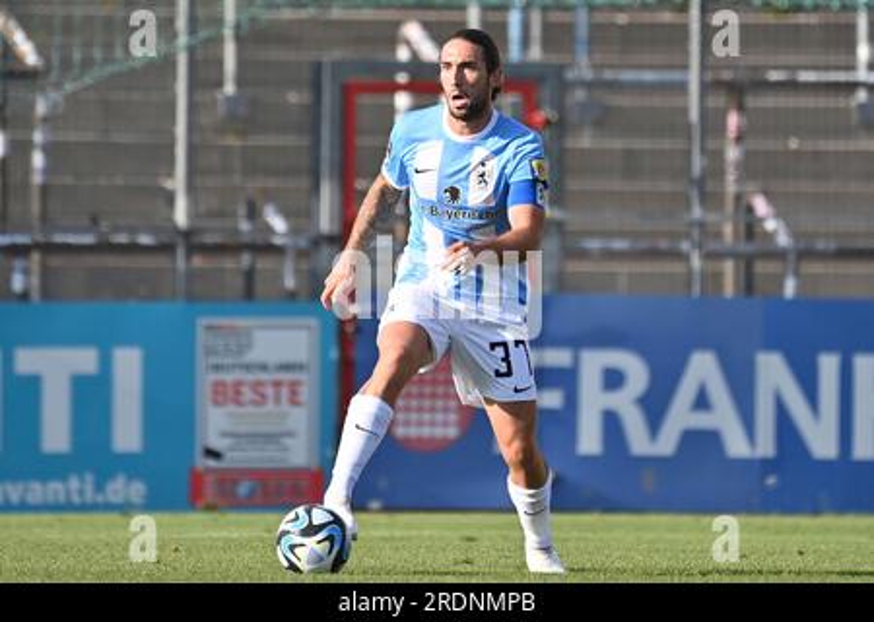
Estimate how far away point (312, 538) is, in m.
10.141
